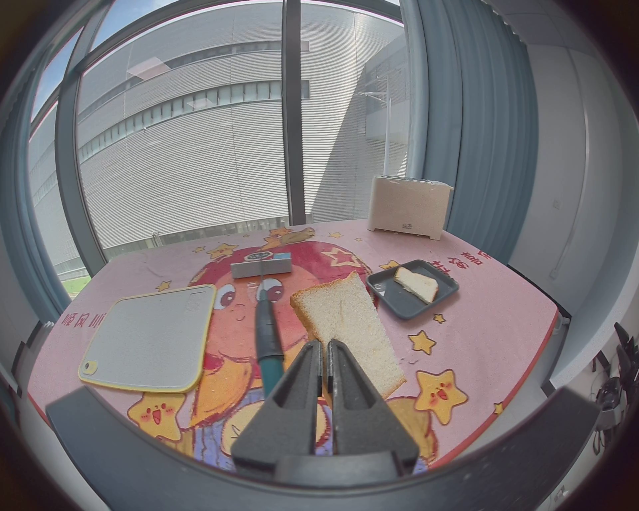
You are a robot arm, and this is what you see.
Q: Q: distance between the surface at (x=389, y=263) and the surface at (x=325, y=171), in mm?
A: 624
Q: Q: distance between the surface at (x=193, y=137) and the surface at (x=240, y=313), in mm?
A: 848
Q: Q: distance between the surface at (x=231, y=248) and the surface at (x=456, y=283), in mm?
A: 512
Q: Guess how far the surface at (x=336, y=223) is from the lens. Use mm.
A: 570
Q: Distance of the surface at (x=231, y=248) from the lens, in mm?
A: 430
